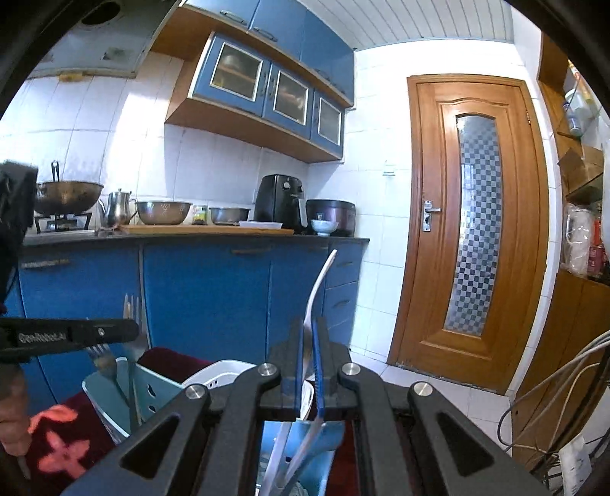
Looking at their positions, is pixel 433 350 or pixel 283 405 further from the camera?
pixel 433 350

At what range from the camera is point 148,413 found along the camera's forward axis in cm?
15.4

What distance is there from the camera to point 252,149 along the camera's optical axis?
1288 millimetres

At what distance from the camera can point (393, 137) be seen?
127.4 cm

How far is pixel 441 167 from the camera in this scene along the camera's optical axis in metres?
1.107

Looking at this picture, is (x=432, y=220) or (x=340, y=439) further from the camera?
(x=432, y=220)

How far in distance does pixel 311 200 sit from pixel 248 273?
75.2 cm

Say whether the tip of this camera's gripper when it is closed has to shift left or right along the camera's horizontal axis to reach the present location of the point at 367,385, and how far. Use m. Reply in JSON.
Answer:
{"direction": "right", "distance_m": 0.020}

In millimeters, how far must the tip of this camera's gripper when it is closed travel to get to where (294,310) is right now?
921

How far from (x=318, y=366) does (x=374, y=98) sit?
178.9 cm

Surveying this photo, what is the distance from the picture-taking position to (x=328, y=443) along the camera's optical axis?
0.336 feet

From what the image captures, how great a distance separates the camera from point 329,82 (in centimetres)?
113.7

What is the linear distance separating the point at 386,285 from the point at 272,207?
2.753 feet

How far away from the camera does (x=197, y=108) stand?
0.759 metres

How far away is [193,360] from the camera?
1.316ft

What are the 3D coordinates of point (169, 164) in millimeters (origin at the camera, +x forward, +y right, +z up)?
(924, -663, 488)

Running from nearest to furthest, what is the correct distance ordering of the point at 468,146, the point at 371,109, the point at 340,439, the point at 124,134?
the point at 340,439
the point at 124,134
the point at 468,146
the point at 371,109

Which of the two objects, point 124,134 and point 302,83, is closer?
point 124,134

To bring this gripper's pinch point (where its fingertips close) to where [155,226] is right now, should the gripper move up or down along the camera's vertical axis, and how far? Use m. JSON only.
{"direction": "up", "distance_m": 0.137}

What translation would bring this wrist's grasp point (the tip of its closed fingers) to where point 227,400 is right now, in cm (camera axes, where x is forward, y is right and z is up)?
(-6.6, -2.6, -0.7)

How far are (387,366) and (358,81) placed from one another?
2073 mm

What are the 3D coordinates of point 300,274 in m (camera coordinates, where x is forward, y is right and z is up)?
(1.025, -0.022, -0.044)

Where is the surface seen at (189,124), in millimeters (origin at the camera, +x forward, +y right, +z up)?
(906, -582, 699)

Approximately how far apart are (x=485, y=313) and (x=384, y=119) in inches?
53.92

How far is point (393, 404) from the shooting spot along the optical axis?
64mm

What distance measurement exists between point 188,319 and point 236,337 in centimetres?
21.5

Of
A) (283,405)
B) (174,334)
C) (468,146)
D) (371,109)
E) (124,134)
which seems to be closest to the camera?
(283,405)
